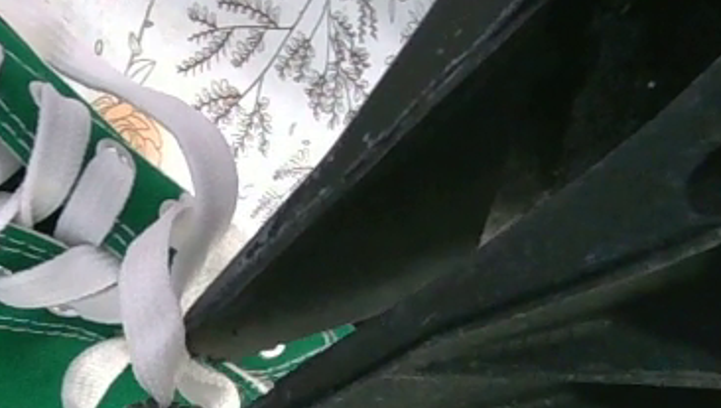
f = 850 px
What distance separates the spot at pixel 422,142 from the camera? Round it. Reply in plain English. Answer: Around 0.12 meters.
What distance separates the spot at pixel 505,196 from the camera? Round it. Reply in plain English. Answer: Around 0.14 meters.
What distance separates the spot at pixel 329,302 from the camera? Round it. Reply in plain English. Answer: Around 0.14 meters.
What distance separates the spot at pixel 461,245 from the camera? Round it. Reply in plain English. Answer: Around 0.15 meters.
What distance separates the spot at pixel 523,397 from the camera? Round it. Reply in plain English. Answer: Around 0.14 meters.
What distance separates the spot at pixel 540,239 from the camera? Round it. Reply in plain English. Answer: Around 0.11 meters.
Compute the norm of the vector from the spot at pixel 540,239 to the spot at pixel 329,302. Round it. Reply in plain English. Answer: Around 0.05 meters, point to point.
What's the straight distance from the spot at pixel 523,397 over to the spot at pixel 461,245? Round it. Reply in plain English. Answer: They're about 0.03 meters apart.
